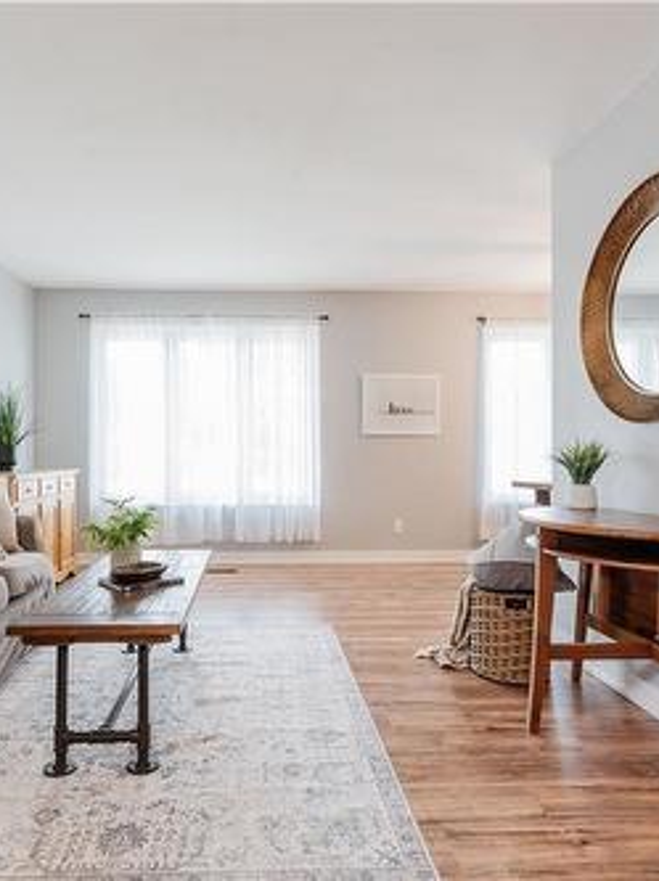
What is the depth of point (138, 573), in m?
2.841
